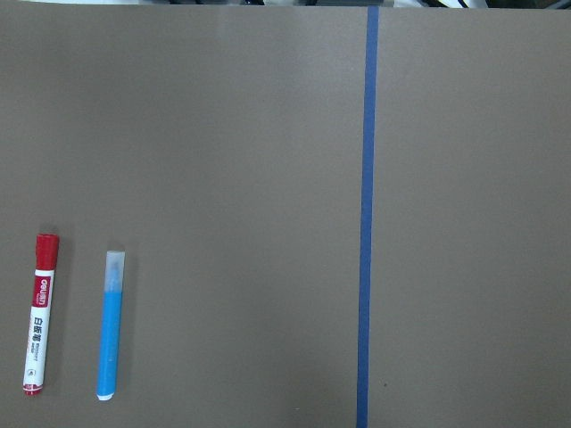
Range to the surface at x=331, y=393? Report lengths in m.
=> 0.378 m.
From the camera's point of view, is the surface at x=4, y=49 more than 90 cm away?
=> No.
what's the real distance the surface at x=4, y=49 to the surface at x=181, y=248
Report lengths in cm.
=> 24.0 cm.
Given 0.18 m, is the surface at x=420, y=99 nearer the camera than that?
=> No.
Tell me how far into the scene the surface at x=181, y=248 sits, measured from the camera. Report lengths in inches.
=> 14.8 in.
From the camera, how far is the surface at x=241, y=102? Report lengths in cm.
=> 37.3 cm.
